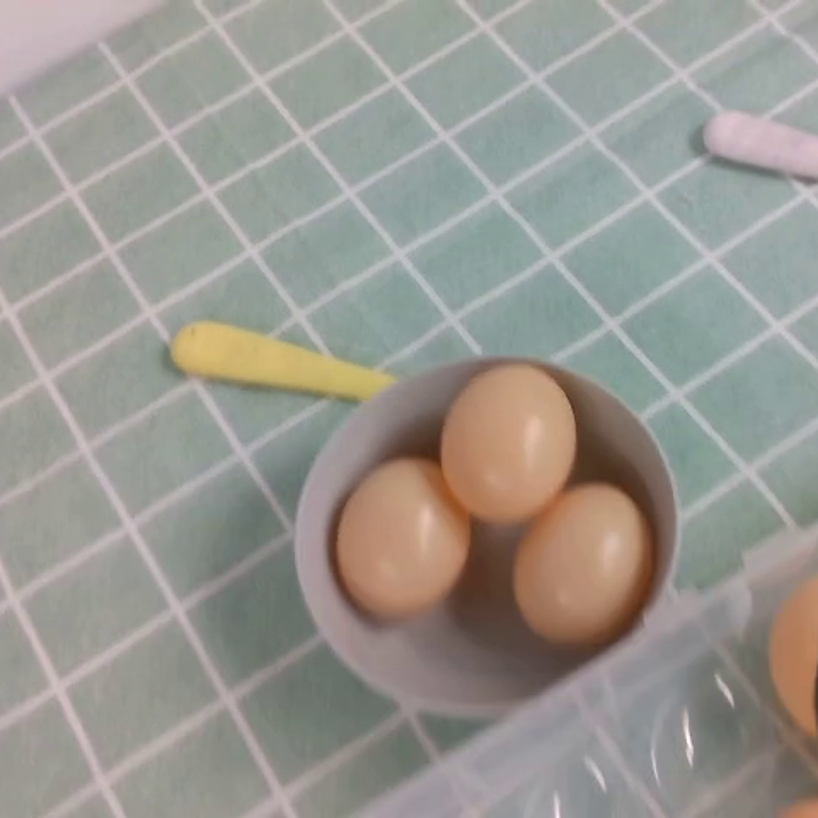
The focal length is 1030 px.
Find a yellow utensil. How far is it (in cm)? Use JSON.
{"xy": [276, 362], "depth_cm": 42.2}
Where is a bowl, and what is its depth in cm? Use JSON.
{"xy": [362, 639], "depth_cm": 33.4}
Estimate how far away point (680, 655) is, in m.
0.341
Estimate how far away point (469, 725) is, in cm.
34.9
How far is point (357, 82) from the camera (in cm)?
49.8
